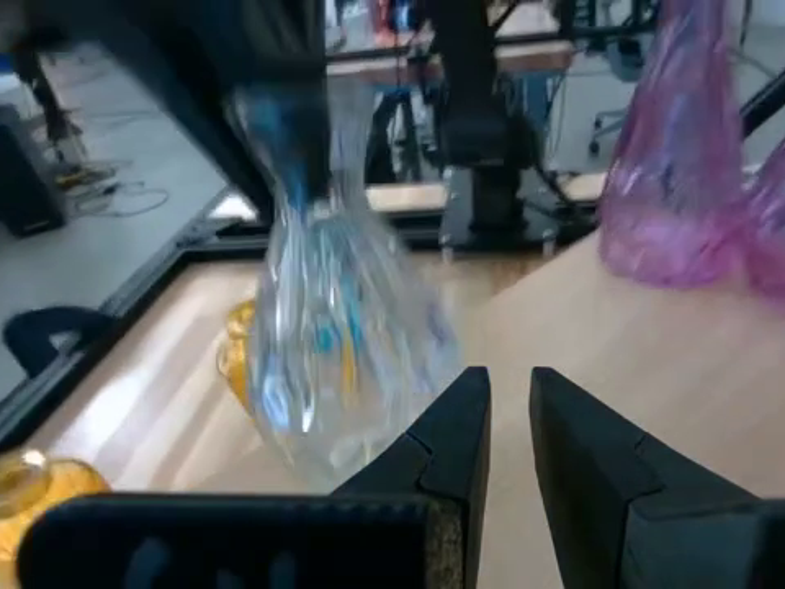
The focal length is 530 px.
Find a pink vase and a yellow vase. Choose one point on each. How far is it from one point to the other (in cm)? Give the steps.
Pink vase: pixel (672, 177), depth ~ 23.1 cm
Yellow vase: pixel (23, 483), depth ~ 26.0 cm
Difference across the image ~ 34.2 cm
Depth difference = 26.0 - 23.1 = 2.9 cm
Total distance = sqrt(difference across the image**2 + depth difference**2) = sqrt(34.2**2 + 2.9**2) = 34.3 cm
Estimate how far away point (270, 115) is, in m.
0.128
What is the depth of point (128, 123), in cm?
440.8
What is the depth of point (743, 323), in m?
0.227
